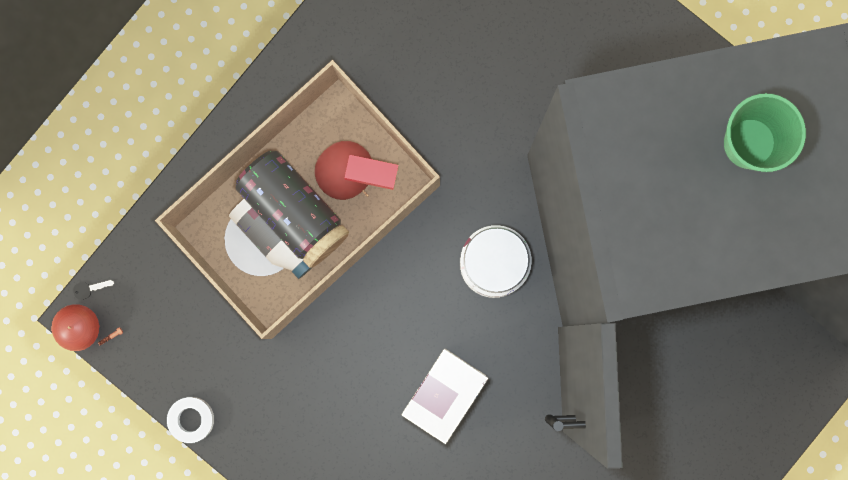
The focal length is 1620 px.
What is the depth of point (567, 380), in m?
2.000
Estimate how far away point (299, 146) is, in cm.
215.1
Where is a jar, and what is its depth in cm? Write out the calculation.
Pixel: (291, 208)
Edges: (251, 163), (331, 252)
Size in the image = √((331 − 251)² + (252 − 163)²) = 120 px
Actual size ≈ 15.1 cm
Distance from the camera = focal length × actual size / size in the image = 1620 × 15.1 / 120 = 203.8 cm
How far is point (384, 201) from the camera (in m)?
2.145
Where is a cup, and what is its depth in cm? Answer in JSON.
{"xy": [764, 133], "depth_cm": 154.0}
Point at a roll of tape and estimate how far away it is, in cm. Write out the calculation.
Pixel: (180, 430)
Edges: (167, 420), (213, 420)
Size in the image = 213 − 167 = 46 px
Actual size ≈ 6.0 cm
Distance from the camera = focal length × actual size / size in the image = 1620 × 6.0 / 46 = 211.3 cm
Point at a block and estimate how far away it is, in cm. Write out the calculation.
Pixel: (371, 172)
Edges: (347, 167), (395, 177)
Size in the image = √((395 − 347)² + (177 − 167)²) = 49 px
Actual size ≈ 6.2 cm
Distance from the camera = focal length × actual size / size in the image = 1620 × 6.2 / 49 = 205.0 cm
